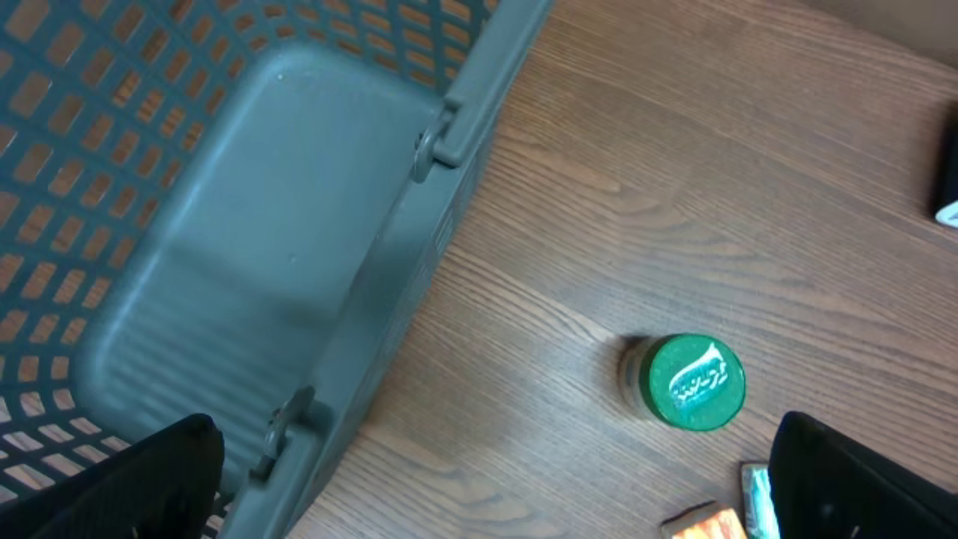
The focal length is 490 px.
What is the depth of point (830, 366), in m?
0.406
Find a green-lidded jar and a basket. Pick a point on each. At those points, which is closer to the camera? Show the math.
Green-lidded jar: pixel (680, 372), depth: about 32.6 cm
Basket: pixel (244, 139), depth: about 44.1 cm
Comparison: 32.6 < 44.1
Answer: green-lidded jar
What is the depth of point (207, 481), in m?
0.089
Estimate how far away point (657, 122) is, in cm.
45.0
